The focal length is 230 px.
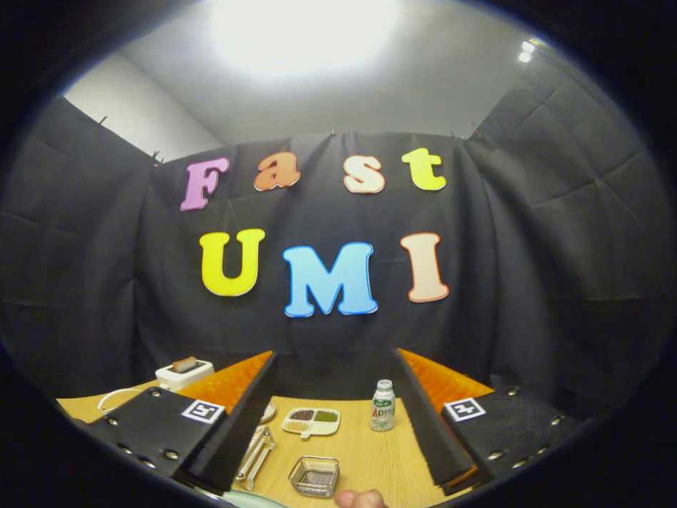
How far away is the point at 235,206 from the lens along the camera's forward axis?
88.7 cm

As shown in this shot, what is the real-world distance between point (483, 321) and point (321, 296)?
62.7 centimetres

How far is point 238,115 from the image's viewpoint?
5.181 feet

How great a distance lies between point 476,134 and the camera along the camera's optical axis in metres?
0.85

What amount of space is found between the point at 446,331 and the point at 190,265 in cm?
106.4

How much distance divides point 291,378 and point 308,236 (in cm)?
62.7

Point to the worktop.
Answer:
(367, 453)

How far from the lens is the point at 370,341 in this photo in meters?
0.78

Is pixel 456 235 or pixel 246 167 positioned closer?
pixel 456 235

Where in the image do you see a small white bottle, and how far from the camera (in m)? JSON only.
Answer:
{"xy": [382, 405], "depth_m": 0.429}

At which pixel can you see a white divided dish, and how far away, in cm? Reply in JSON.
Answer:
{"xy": [311, 422], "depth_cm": 48.0}

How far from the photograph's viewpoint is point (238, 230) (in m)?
0.86

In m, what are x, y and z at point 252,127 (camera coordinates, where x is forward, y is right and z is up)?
(1.713, -0.777, 1.332)

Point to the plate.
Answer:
(256, 501)

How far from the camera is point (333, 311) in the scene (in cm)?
80.1

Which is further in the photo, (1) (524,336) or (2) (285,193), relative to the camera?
(2) (285,193)

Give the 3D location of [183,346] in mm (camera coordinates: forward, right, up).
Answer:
(754, -664, -445)

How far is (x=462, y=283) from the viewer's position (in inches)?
31.12

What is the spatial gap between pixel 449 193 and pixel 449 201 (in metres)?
0.05

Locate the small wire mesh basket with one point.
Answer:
(315, 475)

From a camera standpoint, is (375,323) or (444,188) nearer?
(375,323)

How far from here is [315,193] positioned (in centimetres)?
88.9

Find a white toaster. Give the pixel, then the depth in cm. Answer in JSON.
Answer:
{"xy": [183, 373], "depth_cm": 49.1}
